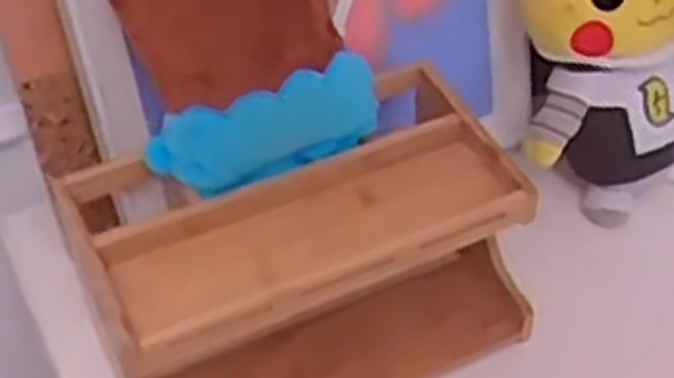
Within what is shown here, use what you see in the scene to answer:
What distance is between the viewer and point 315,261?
88.3cm

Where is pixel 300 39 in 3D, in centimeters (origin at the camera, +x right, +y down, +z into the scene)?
(-2.7, -11.0, 85.1)

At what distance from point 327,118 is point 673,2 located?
321 mm

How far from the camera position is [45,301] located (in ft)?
3.339

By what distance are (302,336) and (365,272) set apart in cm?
9.6

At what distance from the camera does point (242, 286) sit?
0.868m

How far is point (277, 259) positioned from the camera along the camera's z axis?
874 millimetres

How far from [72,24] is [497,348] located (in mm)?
428

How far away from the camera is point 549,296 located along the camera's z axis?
1.000m

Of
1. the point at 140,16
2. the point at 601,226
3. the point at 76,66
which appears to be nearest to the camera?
the point at 140,16

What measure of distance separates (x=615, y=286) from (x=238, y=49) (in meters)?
0.432

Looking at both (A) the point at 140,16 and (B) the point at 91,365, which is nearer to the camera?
(A) the point at 140,16

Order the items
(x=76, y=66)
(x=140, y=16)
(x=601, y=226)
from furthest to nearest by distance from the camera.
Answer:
(x=601, y=226) > (x=76, y=66) > (x=140, y=16)

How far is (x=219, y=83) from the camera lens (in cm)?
83.7

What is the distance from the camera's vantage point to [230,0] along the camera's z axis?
0.826 m

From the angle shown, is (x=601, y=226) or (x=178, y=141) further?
(x=601, y=226)

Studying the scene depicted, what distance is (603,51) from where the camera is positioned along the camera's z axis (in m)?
0.965

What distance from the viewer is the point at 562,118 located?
1.024 m

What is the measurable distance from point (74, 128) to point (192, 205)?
0.172 m

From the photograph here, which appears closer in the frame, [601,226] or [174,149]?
[174,149]

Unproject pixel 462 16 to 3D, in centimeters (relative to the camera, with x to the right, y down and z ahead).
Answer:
(11.4, -15.6, 104.1)

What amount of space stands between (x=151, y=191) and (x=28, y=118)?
0.450 ft

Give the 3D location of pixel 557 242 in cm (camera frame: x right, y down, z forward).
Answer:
(19.2, 4.6, 100.3)
